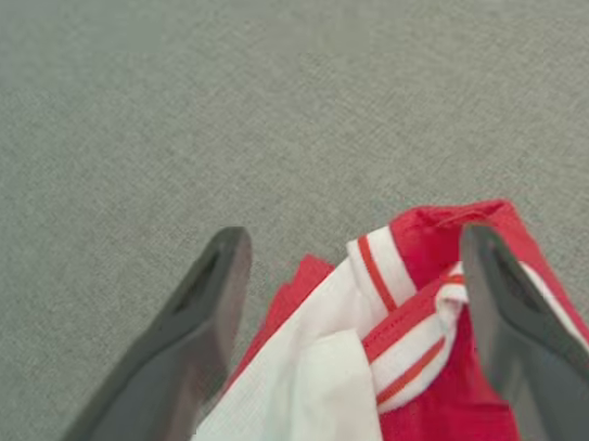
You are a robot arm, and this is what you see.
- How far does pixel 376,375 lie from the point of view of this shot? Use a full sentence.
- From where the picture was taken, pixel 376,375 is about 16.7 cm away.
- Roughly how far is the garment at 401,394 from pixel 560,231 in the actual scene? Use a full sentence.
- Taking depth into account, the garment at 401,394 and pixel 560,231 are 10.8 cm apart.
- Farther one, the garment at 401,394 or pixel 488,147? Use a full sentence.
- Of the two, the garment at 401,394 and pixel 488,147, the farther is pixel 488,147.
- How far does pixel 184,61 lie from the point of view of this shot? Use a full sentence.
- Measured from the camera, pixel 184,61 is 30.0 cm away.
